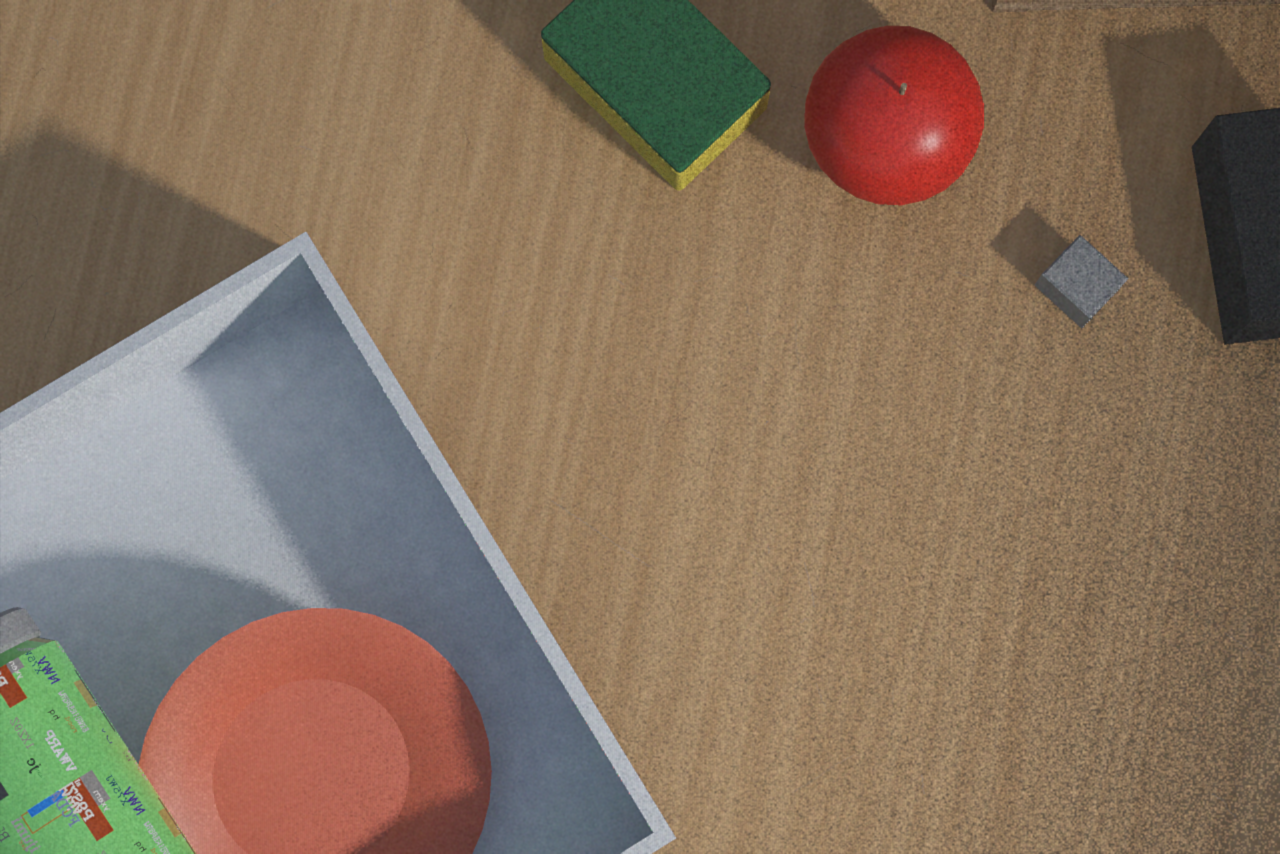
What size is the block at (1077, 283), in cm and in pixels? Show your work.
Real span ≈ 3.0 cm
Edges: (1058, 305), (1103, 256)
Span in the image = sqrt((1103 - 1058)^2 + (305 - 256)^2) = 67 px
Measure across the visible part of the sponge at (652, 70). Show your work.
Real span ≈ 6.4 cm
Edges: (605, 118), (705, 17)
Span in the image = sqrt((705 - 605)^2 + (118 - 17)^2) = 142 px
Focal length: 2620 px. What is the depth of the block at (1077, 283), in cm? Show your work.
Depth = focal length * real span / span in the image = 2620 * 3.0 / 67 = 117.3 cm
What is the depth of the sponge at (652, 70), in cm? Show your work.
Depth = focal length * real span / span in the image = 2620 * 6.4 / 142 = 118.1 cm
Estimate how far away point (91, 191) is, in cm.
119.6
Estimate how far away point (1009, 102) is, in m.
1.202
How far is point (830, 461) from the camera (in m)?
1.176
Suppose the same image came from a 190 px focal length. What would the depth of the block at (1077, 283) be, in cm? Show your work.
Depth = focal length * real span / span in the image = 190 * 3.0 / 67 = 8.5 cm
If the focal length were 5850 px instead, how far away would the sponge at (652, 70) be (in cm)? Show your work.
Depth = focal length * real span / span in the image = 5850 * 6.4 / 142 = 263.7 cm
